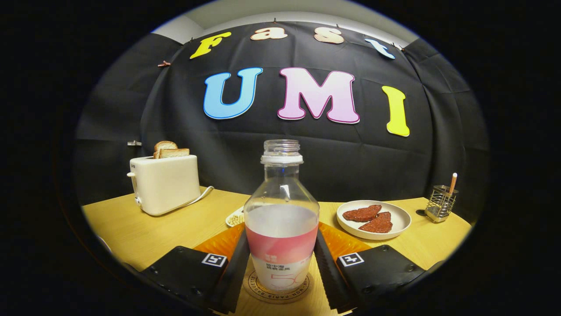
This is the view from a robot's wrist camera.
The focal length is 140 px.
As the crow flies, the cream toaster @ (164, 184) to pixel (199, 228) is 16 centimetres.
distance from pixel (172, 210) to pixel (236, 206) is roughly 20 centimetres
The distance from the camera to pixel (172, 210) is 29 centimetres.
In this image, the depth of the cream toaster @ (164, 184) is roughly 27 centimetres.
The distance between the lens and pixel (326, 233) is 11 centimetres.
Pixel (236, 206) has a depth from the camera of 36 centimetres.
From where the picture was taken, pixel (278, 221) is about 9 centimetres away.
